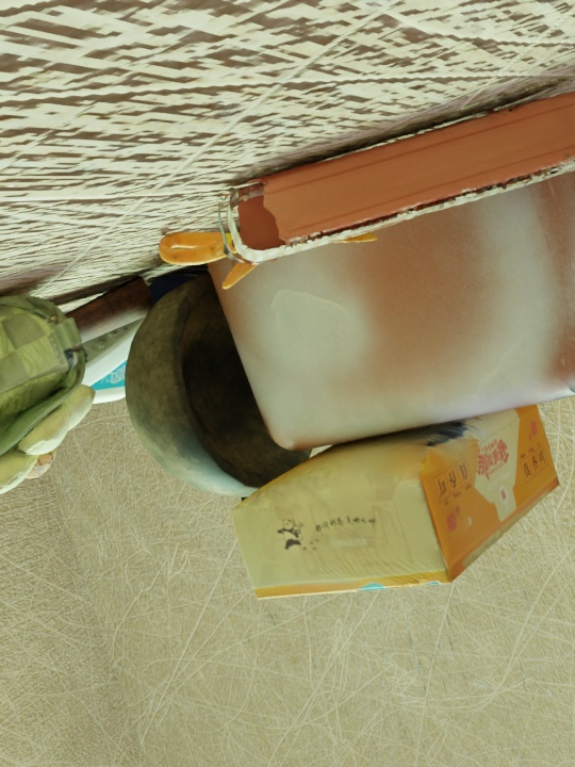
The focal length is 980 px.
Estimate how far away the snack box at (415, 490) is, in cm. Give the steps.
Endpoints: (239, 546), (558, 480)
Real span ≈ 22.1 cm
Span in the image = sqrt((558 - 239)^2 + (546 - 480)^2) = 326 px
Distance from the camera = focal length * real span / span in the image = 980 * 22.1 / 326 = 66.4 cm
